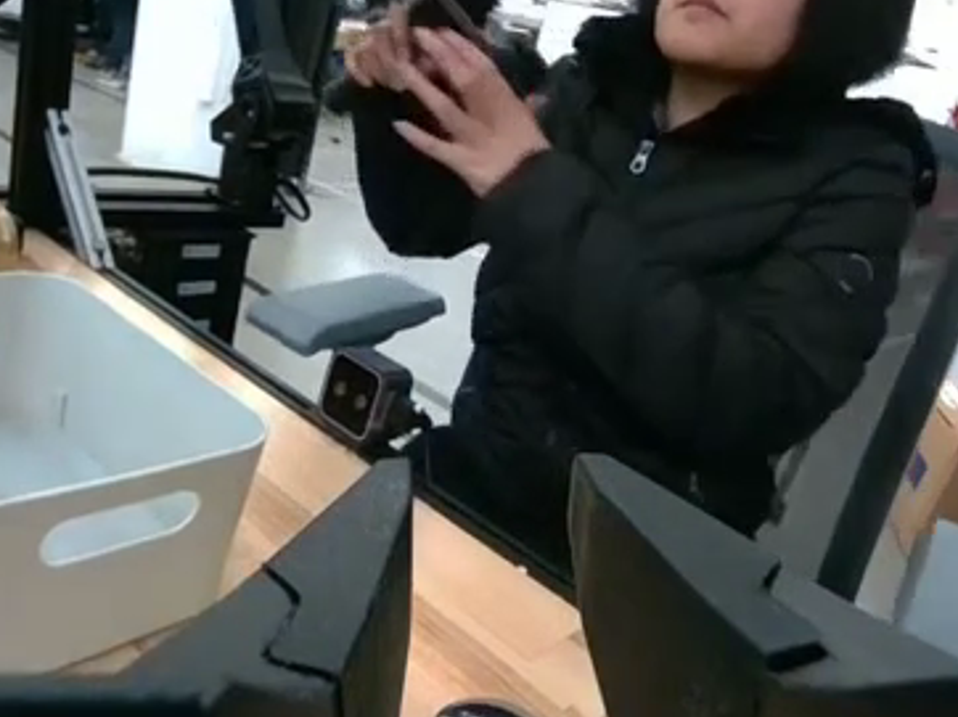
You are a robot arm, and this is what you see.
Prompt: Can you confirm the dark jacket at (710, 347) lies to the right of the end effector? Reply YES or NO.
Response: YES

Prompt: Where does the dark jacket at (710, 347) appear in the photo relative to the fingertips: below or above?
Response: above

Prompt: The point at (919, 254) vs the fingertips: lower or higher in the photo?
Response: higher

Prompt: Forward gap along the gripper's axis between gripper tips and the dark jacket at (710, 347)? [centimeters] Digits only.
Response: 38.3

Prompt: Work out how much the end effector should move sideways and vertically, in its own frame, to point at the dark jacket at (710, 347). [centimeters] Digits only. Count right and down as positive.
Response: (16.4, 12.2)

